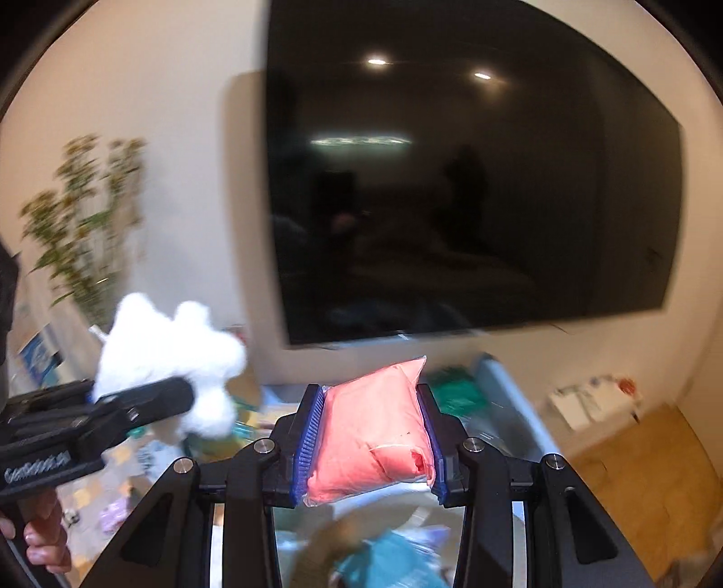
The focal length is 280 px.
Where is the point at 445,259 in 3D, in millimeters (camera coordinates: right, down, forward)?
(99, -76, 326)

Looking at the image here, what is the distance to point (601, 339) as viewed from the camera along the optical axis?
0.58 meters

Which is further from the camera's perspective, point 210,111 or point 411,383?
point 210,111

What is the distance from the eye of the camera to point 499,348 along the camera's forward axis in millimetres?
543

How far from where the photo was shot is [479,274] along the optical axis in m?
0.34

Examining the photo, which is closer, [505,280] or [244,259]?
[505,280]

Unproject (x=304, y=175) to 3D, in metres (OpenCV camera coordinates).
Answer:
(-0.065, -0.158, 0.268)

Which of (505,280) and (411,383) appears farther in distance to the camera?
(505,280)

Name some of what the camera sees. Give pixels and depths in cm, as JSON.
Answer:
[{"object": "soft orange-red pouch", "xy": [374, 438], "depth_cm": 8.1}, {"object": "large dark TV screen", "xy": [452, 180], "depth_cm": 28.0}]

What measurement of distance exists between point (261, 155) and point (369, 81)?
0.481ft

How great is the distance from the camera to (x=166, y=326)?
0.399ft

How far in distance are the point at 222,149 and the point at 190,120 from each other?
0.285 ft

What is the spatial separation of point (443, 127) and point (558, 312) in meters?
0.34

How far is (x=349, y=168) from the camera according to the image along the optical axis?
26.9cm

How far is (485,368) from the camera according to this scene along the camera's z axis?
0.46 meters

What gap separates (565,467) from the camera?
2.42 inches

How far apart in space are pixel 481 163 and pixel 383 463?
12.91 inches

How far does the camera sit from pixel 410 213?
0.30 metres
